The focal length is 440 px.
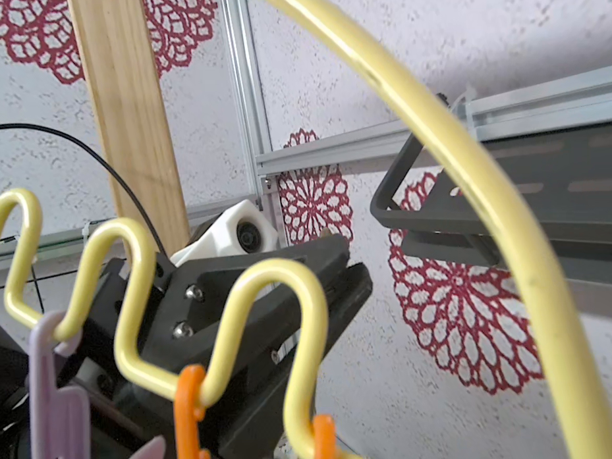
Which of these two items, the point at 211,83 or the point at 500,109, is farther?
the point at 211,83

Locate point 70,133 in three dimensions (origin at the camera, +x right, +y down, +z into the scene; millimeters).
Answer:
(-327, -124, 623)

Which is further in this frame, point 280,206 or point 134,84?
point 280,206

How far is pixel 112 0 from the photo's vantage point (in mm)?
306

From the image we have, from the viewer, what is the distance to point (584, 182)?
24.8cm

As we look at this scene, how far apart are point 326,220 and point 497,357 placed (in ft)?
0.95

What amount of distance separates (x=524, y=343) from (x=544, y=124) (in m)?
0.19

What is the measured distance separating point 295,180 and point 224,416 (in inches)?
21.13

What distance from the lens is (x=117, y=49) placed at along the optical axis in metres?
0.31

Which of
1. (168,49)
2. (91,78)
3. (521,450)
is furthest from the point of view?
(168,49)

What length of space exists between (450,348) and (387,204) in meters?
0.21

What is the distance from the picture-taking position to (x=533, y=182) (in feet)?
0.91

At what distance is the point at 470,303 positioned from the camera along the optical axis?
426mm

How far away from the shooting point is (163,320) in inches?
6.84

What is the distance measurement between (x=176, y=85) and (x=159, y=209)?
1.386 ft

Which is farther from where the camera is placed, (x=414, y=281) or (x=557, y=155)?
(x=414, y=281)

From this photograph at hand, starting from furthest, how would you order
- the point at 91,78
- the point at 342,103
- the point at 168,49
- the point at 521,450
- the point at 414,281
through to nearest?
the point at 168,49, the point at 342,103, the point at 414,281, the point at 521,450, the point at 91,78

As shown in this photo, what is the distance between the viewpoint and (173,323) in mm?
170

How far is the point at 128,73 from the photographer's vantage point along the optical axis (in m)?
0.31

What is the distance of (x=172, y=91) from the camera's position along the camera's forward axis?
687 mm

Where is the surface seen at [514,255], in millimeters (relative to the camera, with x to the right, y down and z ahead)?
(38, 4, 79)

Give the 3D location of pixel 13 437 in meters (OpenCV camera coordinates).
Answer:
(-0.126, 0.084, 0.192)

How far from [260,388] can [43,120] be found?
59.1 cm
